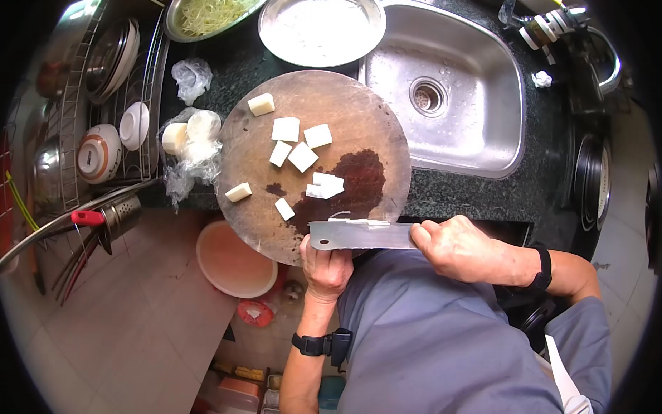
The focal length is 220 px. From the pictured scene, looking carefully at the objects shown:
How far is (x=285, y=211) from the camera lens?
0.334 metres

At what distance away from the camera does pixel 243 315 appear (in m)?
1.239

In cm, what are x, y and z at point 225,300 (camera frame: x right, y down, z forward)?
(-61.8, 54.0, 109.8)

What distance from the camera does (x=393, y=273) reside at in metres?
0.362

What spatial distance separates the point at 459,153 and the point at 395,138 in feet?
1.010

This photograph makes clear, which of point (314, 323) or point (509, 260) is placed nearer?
point (509, 260)

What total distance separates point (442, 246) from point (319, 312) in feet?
0.752

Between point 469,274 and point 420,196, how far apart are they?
0.615 ft

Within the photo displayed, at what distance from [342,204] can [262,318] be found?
1253mm

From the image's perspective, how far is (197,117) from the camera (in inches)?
11.40

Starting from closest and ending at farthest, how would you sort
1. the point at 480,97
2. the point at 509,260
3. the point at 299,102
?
the point at 509,260, the point at 299,102, the point at 480,97

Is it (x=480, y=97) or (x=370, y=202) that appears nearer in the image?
(x=370, y=202)

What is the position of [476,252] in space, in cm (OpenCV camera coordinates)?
(17.3, 5.2, 21.7)

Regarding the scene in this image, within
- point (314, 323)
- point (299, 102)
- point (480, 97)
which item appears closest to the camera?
point (299, 102)

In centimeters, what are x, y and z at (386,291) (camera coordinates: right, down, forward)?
(9.2, 13.7, 33.4)

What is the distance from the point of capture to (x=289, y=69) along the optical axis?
31.0cm

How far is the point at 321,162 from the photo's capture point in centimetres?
32.0

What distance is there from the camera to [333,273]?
1.003ft

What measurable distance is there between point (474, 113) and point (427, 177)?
0.320m

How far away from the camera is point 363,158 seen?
31.8 centimetres

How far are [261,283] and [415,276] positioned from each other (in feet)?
2.987

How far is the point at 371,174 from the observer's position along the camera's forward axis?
32.3 cm
